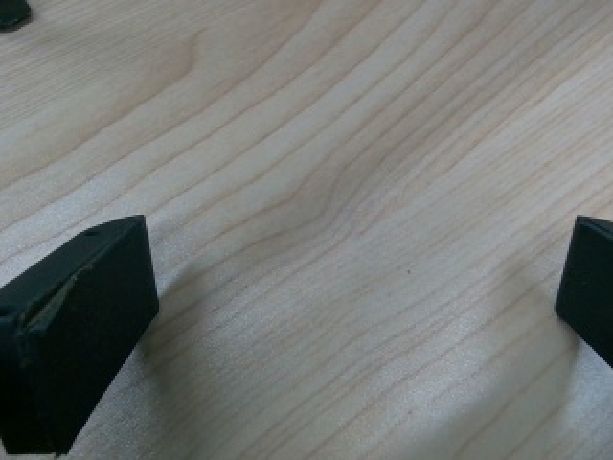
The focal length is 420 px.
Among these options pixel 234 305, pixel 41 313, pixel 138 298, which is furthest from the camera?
pixel 234 305

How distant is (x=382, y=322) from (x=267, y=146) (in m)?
0.076

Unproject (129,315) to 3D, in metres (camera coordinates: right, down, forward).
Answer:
(-0.038, 0.018, 0.090)

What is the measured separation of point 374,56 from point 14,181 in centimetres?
14.6

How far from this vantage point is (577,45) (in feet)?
0.571

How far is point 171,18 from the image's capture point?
0.587ft

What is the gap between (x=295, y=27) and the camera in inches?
7.01

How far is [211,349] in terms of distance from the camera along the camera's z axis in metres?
0.128

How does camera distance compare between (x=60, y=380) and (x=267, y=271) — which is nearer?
(x=60, y=380)

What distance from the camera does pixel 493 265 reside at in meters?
0.136

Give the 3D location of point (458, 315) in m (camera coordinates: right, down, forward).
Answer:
(0.048, 0.027, 0.130)

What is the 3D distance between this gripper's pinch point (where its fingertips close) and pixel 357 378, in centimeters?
3.8

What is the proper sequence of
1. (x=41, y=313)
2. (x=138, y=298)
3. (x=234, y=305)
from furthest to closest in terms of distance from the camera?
(x=234, y=305), (x=138, y=298), (x=41, y=313)

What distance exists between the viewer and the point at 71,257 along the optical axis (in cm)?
8.0

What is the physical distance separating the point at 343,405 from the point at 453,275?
5.4 cm

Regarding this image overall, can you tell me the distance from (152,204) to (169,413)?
69 mm

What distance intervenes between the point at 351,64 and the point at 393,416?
13.4 cm

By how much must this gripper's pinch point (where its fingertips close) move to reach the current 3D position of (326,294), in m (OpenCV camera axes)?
(-0.007, 0.013, 0.021)

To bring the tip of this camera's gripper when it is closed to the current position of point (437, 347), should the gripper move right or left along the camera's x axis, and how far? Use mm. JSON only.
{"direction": "right", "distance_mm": 26}

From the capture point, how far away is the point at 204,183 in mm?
151

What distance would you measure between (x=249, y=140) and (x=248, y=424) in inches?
3.82

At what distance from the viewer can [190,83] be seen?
0.554 feet

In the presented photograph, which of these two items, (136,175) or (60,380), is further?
(136,175)

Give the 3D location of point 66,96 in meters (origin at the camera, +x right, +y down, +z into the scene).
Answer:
(-0.095, -0.053, 0.168)

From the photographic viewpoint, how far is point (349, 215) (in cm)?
14.4

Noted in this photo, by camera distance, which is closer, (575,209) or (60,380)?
(60,380)

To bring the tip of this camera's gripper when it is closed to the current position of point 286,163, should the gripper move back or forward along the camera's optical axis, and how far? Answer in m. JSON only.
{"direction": "forward", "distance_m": 0.040}
